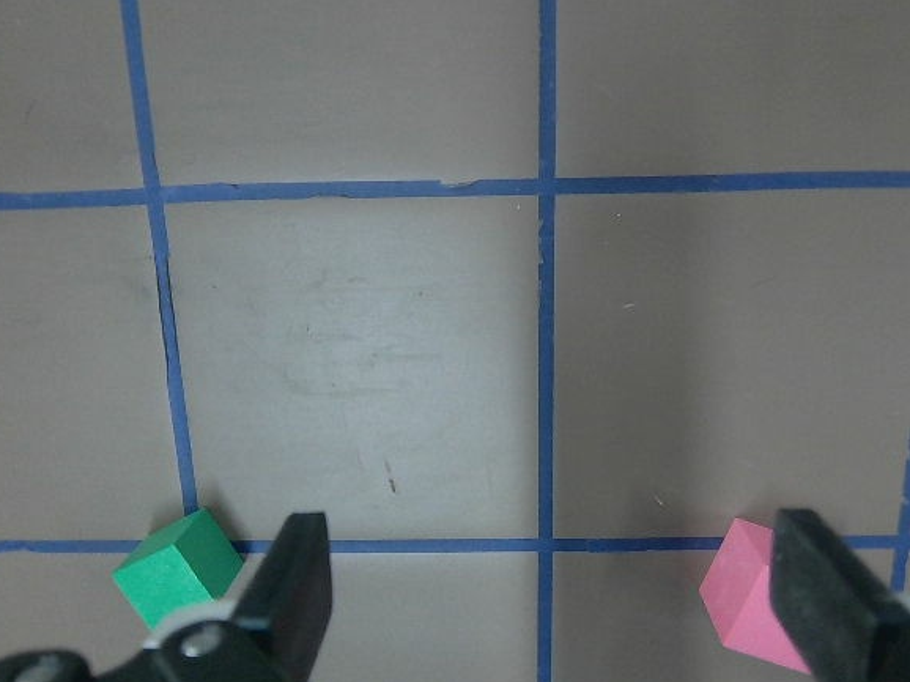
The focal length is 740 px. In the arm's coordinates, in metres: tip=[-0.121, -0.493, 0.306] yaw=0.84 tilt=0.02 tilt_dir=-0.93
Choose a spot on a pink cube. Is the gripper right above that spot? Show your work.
Pink cube: at (743, 589)
Where the gripper would land: (527, 303)
Offset right in the picture ~ 0.129 m
Offset up in the picture ~ -0.168 m
Picture right, in the arm's axes = (cos(yaw), sin(yaw)) = (cos(0.84), sin(0.84)) = (0.667, 0.745)
Picture up, in the arm's axes = (-sin(yaw), cos(yaw)) = (-0.745, 0.667)
Move = offset right * picture right + offset up * picture up = 0.129 * (0.667, 0.745) + (-0.168) * (-0.745, 0.667) = (0.211, -0.016) m
Target = tip + move = (-0.121, -0.493) + (0.211, -0.016) = (0.090, -0.509) m
Distance to move = sqrt(0.211**2 + (-0.016)**2) = 0.212 m
Lined up (within 0.02 m)? 0.212 >= 0.02, so no
